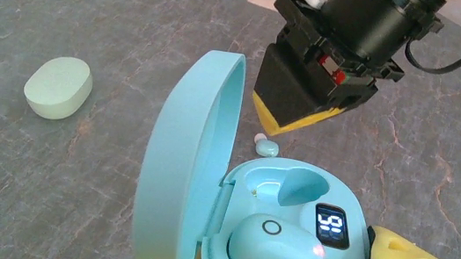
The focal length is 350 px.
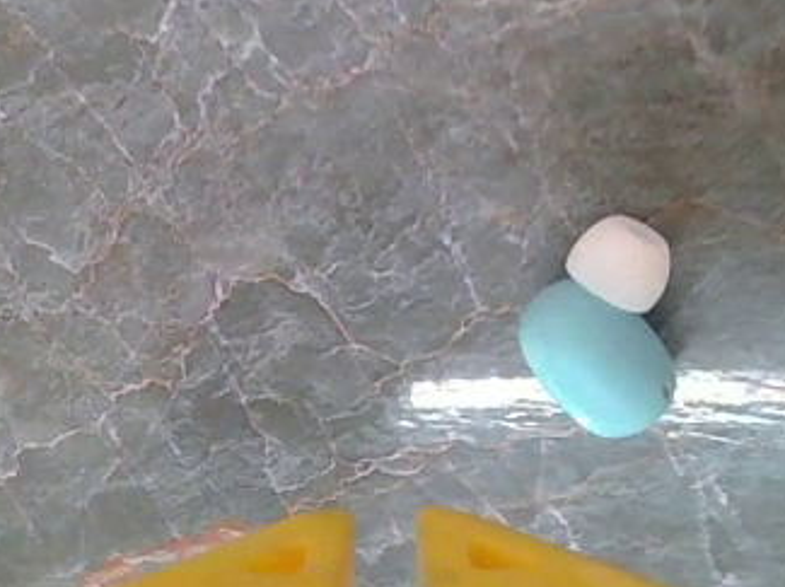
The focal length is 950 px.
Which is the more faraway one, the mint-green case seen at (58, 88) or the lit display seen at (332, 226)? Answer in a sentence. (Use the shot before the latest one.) Between the mint-green case seen at (58, 88) and the lit display seen at (332, 226), the more distant from the lens is the mint-green case.
